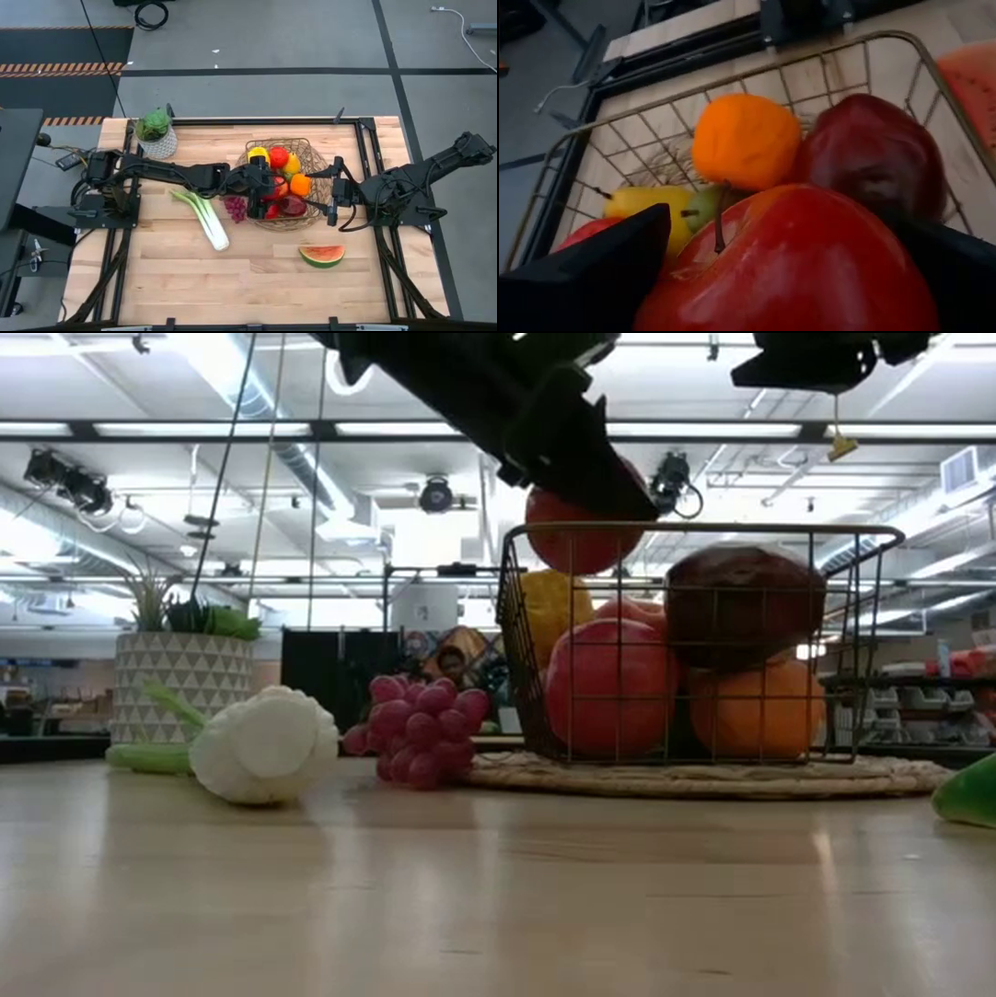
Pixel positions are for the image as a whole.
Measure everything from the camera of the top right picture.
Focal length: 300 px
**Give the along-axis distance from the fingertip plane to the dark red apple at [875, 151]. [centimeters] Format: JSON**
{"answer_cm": 4.6}

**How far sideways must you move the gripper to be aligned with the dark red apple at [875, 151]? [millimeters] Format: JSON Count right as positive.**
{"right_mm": 51}

